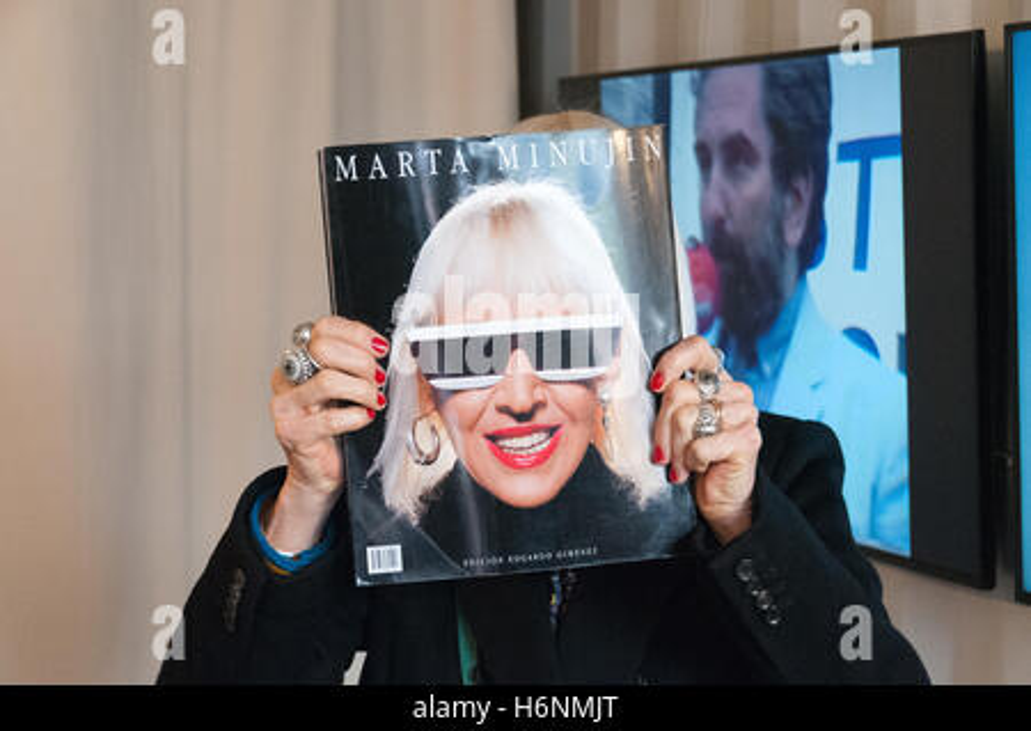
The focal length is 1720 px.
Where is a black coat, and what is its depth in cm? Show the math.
Location: (605, 608)
Edge pixels: (186, 635), (874, 580)
Span in the image = sqrt((874 - 186)^2 + (635 - 580)^2) = 690 px
True span: about 50.9 cm
Depth = focal length * true span / span in the image = 1720 * 50.9 / 690 = 126.9 cm
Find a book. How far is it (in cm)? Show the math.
Location: (507, 351)
Edge pixels: (502, 136), (512, 571)
Span in the image = sqrt((512 - 502)^2 + (571 - 136)^2) = 435 px
True span: about 30.1 cm
Depth = focal length * true span / span in the image = 1720 * 30.1 / 435 = 119.0 cm
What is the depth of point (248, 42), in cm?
222.6
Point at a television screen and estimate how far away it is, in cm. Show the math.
Location: (844, 262)
Edge pixels: (761, 60), (972, 583)
Span in the image = sqrt((972 - 761)^2 + (583 - 60)^2) = 564 px
True span: about 58.9 cm
Depth = focal length * true span / span in the image = 1720 * 58.9 / 564 = 179.6 cm
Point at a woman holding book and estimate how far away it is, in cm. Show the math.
Location: (539, 622)
Edge pixels: (230, 525), (855, 546)
Span in the image = sqrt((855 - 230)^2 + (546 - 525)^2) = 625 px
True span: about 45.6 cm
Depth = focal length * true span / span in the image = 1720 * 45.6 / 625 = 125.5 cm
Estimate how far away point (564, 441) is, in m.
1.205
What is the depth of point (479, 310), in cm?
118.2
